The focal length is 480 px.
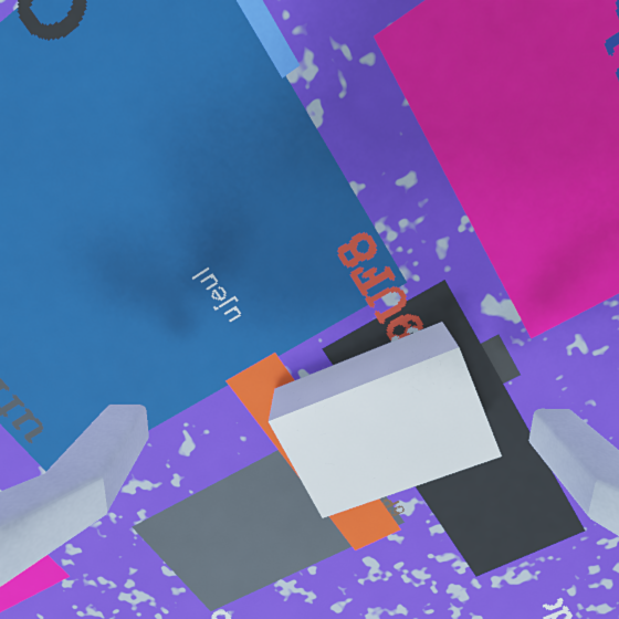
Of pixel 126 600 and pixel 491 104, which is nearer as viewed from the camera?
pixel 491 104

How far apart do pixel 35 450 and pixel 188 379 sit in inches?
2.59

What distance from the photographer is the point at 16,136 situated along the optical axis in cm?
13.9

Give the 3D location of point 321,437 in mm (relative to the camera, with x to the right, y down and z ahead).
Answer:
(4, 39, 146)

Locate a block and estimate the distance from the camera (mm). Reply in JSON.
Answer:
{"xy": [383, 421], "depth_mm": 144}

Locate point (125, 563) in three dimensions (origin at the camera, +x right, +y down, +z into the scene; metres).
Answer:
(-0.074, 0.102, 0.192)

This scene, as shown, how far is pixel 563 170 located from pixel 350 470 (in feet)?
0.36

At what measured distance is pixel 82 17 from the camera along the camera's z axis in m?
0.13

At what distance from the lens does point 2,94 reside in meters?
0.14

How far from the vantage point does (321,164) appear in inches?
5.48

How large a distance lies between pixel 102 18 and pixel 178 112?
0.03m

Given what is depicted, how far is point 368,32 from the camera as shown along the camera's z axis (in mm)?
128

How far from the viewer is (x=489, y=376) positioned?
0.526ft

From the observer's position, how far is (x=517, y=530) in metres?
0.18

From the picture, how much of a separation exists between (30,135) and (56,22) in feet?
0.10

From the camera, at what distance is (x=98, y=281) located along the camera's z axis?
153mm

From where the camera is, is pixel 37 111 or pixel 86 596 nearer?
pixel 37 111
